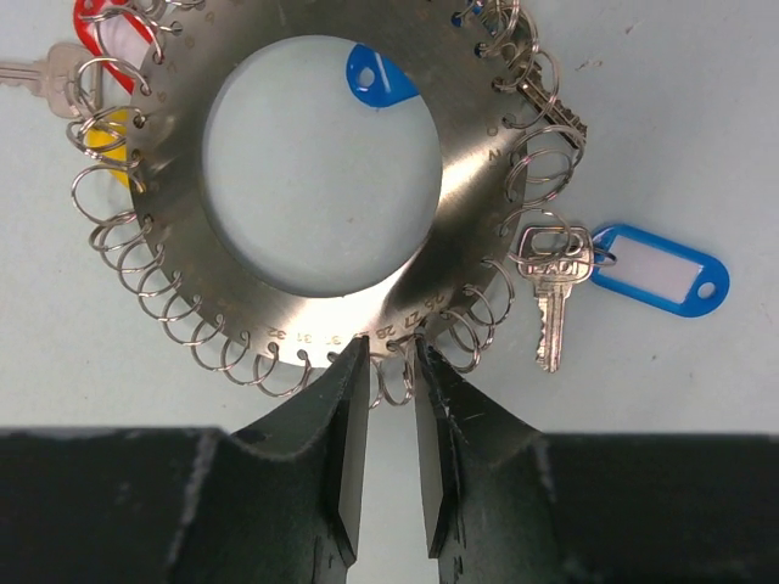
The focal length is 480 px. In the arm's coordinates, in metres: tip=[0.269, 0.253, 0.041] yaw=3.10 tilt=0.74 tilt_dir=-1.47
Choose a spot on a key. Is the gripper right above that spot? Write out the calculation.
Key: pixel (553, 279)
Spot straight below the gripper: (400, 331)
Error right in the picture ~ 0.053 m
Error up in the picture ~ 0.019 m
Picture right, in the arm's axes = (cos(yaw), sin(yaw)) = (cos(3.10), sin(3.10)) = (-0.999, 0.042)
Picture up, in the arm's axes = (-sin(yaw), cos(yaw)) = (-0.042, -0.999)
Move = error right * picture right + error up * picture up = 0.053 * (-0.999, 0.042) + 0.019 * (-0.042, -0.999) = (-0.054, -0.017) m
Target = tip + move = (0.269, 0.253) + (-0.054, -0.017) = (0.215, 0.236) m
Length of the move = sqrt((-0.054)**2 + (-0.017)**2) = 0.057 m
Lined up (within 0.02 m)? 0.057 >= 0.02, so no
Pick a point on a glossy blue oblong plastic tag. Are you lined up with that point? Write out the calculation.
Glossy blue oblong plastic tag: pixel (672, 276)
Spot straight below the gripper: (400, 331)
Error right in the picture ~ 0.093 m
Error up in the picture ~ 0.020 m
Picture right, in the arm's axes = (cos(yaw), sin(yaw)) = (cos(3.10), sin(3.10)) = (-0.999, 0.042)
Picture up, in the arm's axes = (-sin(yaw), cos(yaw)) = (-0.042, -0.999)
Move = error right * picture right + error up * picture up = 0.093 * (-0.999, 0.042) + 0.020 * (-0.042, -0.999) = (-0.094, -0.016) m
Target = tip + move = (0.269, 0.253) + (-0.094, -0.016) = (0.175, 0.237) m
Length of the move = sqrt((-0.094)**2 + (-0.016)**2) = 0.095 m
Lined up (within 0.02 m)? 0.095 >= 0.02, so no
